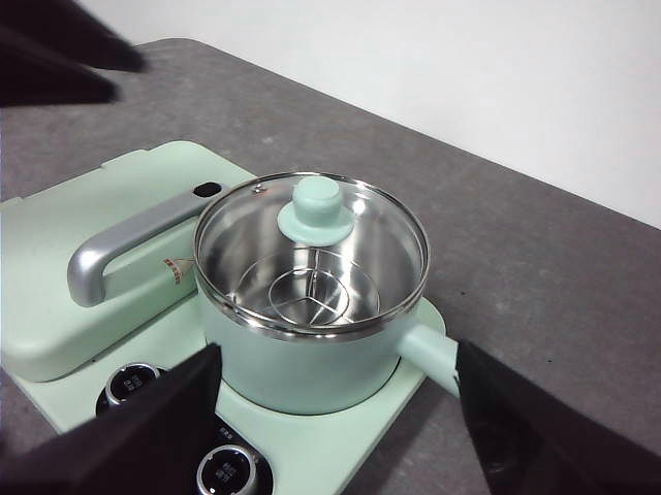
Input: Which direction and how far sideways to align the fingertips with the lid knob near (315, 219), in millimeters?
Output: Left by 15 millimeters
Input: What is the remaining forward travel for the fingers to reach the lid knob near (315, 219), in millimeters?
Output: About 165 millimeters
